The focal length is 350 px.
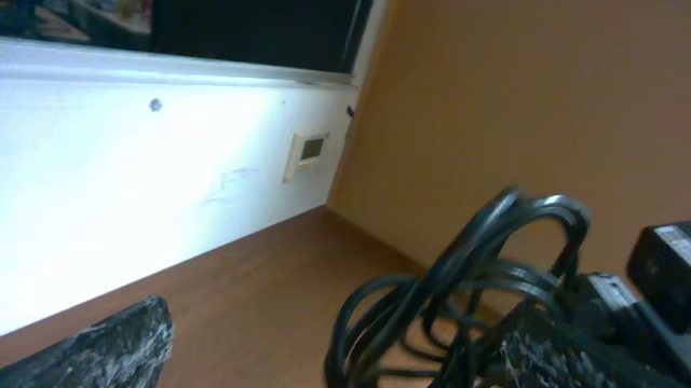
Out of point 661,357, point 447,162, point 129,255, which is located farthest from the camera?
point 447,162

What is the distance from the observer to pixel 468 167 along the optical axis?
860mm

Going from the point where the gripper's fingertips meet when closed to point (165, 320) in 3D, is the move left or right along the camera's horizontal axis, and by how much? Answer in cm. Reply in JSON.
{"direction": "left", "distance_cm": 4.8}

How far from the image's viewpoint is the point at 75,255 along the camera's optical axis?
1.698ft

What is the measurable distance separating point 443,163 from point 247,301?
56.5 cm

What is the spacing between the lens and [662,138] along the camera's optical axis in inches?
25.53

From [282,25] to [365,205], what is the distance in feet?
1.75

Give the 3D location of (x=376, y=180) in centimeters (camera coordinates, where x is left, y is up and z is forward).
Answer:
(-8.6, 4.1, 101.1)

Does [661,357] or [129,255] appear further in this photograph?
[129,255]

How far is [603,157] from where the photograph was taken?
70.4 centimetres

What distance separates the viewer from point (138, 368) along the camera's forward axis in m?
0.08

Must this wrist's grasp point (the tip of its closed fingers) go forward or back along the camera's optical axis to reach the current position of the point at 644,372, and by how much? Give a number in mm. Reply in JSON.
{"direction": "back", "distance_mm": 34}

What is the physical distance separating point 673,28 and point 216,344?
37.61 inches

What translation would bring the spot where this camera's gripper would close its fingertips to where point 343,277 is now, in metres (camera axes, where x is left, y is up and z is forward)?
(0.005, -0.161, 0.730)

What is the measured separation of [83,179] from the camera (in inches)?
18.77

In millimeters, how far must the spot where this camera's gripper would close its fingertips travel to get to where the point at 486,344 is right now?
134

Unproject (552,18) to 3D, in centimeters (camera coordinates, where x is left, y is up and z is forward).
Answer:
(-41.6, 35.6, 70.1)

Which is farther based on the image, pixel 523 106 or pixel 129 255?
pixel 523 106

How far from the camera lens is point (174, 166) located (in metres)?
0.59

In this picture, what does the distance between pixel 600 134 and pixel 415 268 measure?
52.2cm

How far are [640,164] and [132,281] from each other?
3.228 ft

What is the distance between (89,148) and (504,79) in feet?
2.58

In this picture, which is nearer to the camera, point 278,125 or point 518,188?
point 278,125

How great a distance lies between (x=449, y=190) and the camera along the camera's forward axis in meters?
0.90

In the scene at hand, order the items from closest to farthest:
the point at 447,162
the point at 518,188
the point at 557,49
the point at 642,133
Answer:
the point at 642,133 < the point at 557,49 < the point at 518,188 < the point at 447,162

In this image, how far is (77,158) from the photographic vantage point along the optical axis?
0.46 m

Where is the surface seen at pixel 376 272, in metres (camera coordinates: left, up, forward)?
(-0.075, -0.195, 0.884)
